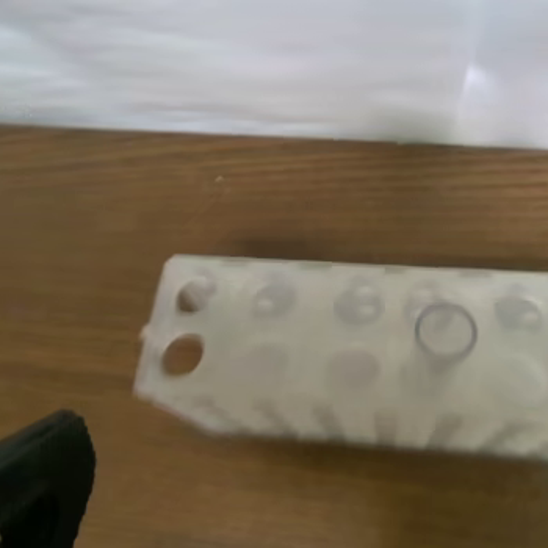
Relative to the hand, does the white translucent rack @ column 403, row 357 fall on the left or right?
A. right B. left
A. right
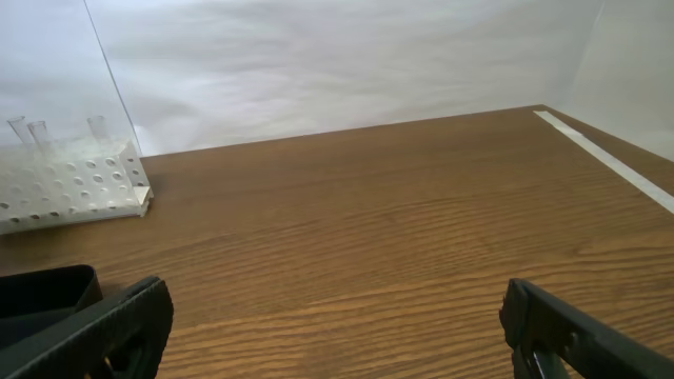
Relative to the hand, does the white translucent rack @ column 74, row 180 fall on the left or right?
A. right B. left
B. left
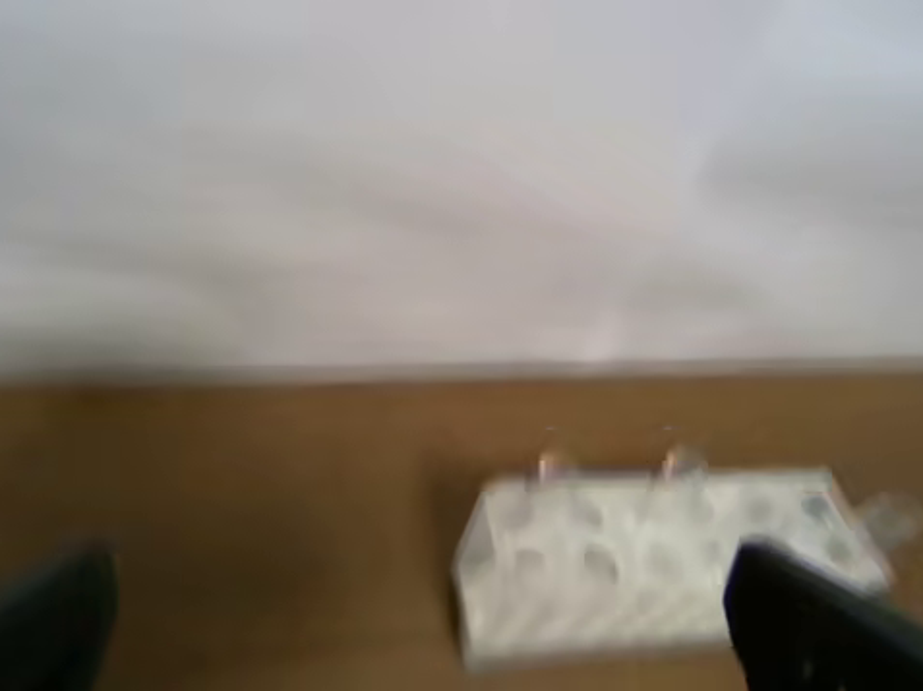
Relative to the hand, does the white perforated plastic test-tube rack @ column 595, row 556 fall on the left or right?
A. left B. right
B. right
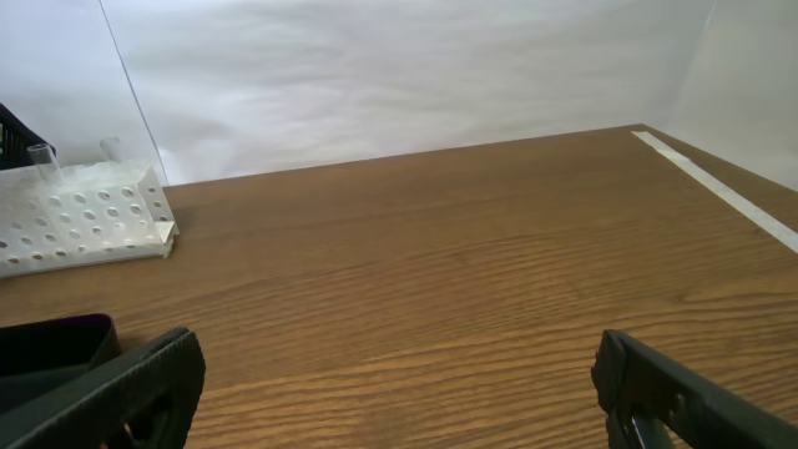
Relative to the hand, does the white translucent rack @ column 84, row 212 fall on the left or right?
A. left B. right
A. left
